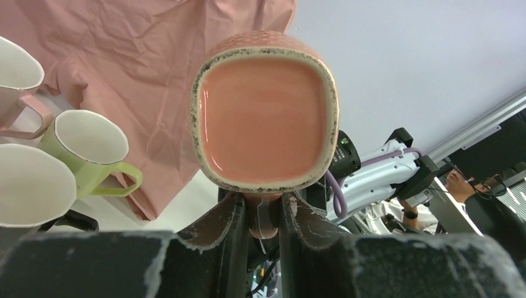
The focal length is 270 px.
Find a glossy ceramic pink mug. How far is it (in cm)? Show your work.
Position in the image: (20, 67)
Edges: (26, 52), (26, 138)
Apparent size = 138 - 52 = 86 px
Real size ~ 10.1 cm
Depth = focal length * real size / apparent size = 270 * 10.1 / 86 = 31.7 cm
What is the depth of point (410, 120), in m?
0.707
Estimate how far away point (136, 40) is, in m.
0.397
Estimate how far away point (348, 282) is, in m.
0.030
